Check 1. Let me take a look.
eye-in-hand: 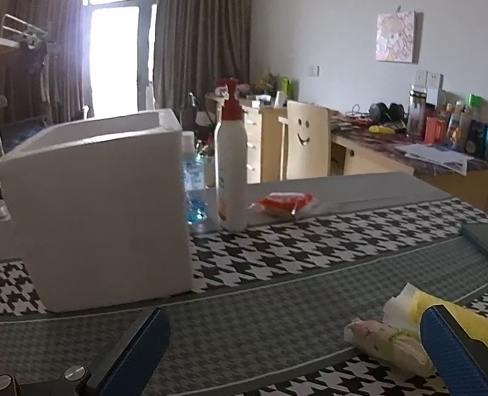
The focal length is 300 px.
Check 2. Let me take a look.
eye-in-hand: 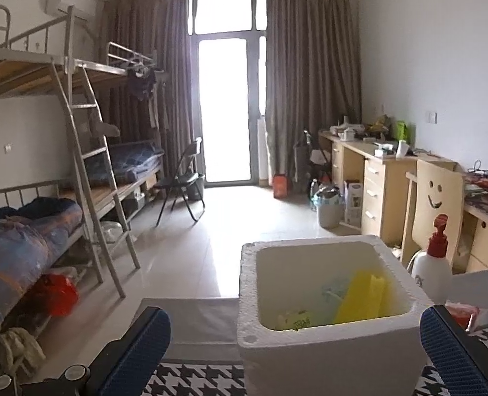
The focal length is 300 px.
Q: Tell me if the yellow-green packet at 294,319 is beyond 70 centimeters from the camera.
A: Nope.
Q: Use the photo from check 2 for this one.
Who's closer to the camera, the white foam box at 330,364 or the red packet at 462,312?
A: The white foam box.
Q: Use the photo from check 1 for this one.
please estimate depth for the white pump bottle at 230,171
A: 38.0 centimeters.
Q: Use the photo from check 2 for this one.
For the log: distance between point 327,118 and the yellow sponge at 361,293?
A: 359.6 centimeters.
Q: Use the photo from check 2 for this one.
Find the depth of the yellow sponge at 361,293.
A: 31.4 centimeters.
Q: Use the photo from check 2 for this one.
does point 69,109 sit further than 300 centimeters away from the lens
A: Nope.
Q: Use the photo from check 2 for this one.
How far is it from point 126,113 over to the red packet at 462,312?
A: 397.3 centimeters.
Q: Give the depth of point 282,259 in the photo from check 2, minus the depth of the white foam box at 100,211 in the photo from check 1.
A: 12.0 centimeters.
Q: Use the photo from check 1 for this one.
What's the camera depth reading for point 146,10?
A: 316.7 centimeters.
